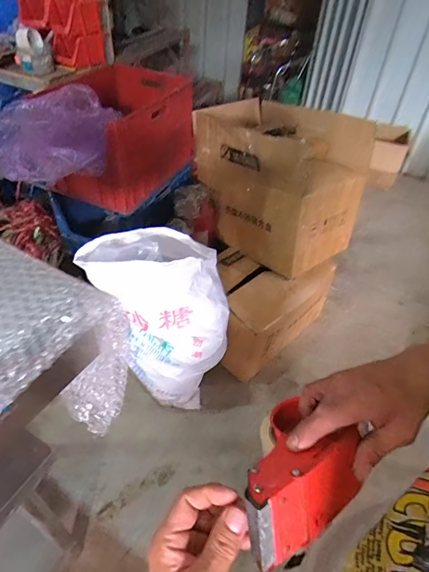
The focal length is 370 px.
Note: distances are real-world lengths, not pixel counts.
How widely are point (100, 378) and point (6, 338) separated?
0.172m

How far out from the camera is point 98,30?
139.5 centimetres

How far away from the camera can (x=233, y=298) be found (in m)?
1.372

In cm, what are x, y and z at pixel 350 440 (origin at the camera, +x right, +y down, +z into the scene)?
(12.1, 13.7, 32.9)

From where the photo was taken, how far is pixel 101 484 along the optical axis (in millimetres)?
1296

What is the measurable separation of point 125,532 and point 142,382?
50.0 centimetres

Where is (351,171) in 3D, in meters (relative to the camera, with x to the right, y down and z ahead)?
(0.570, -0.475, 1.542)

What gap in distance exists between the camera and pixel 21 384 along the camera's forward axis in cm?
28.1

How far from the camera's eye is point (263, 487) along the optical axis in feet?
0.941

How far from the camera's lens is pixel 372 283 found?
6.869ft

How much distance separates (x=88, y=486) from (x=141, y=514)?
21.1 centimetres

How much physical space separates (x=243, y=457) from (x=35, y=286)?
1.284m

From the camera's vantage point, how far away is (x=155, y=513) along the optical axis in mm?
1247

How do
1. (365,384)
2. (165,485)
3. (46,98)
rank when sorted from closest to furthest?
(365,384)
(46,98)
(165,485)

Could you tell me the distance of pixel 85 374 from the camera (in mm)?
454

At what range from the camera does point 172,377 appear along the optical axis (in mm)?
1373

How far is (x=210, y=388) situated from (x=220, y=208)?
2.629 feet

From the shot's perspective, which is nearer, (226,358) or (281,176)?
(281,176)

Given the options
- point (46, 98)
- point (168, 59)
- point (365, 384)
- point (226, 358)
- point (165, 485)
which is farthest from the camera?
point (168, 59)

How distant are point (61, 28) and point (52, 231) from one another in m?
0.761

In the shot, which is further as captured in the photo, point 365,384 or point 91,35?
point 91,35

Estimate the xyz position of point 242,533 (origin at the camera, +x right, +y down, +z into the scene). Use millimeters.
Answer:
(23, 200, 300)
